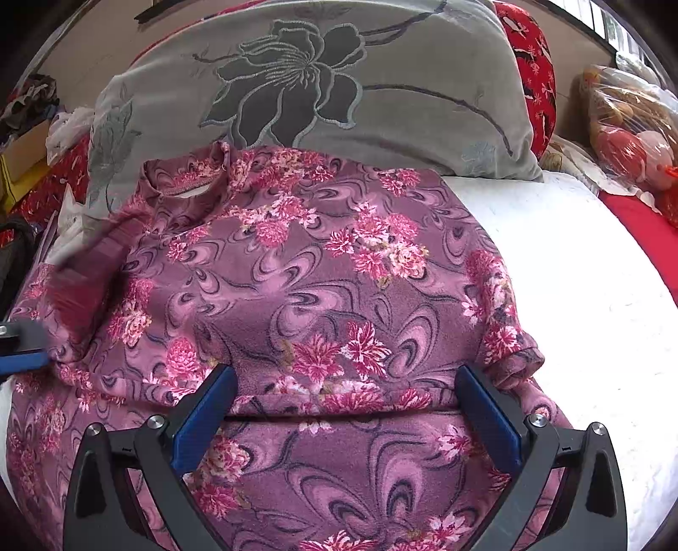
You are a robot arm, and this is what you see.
- Point to a pillow. It may not be in the frame, in which case answer 'missing'.
- (x=382, y=84)
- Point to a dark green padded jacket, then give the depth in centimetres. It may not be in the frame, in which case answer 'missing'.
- missing
- Locate any garment with one point. It may not be in the frame, in which case answer 'missing'.
- (x=321, y=288)
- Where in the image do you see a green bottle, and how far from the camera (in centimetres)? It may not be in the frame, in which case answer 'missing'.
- missing
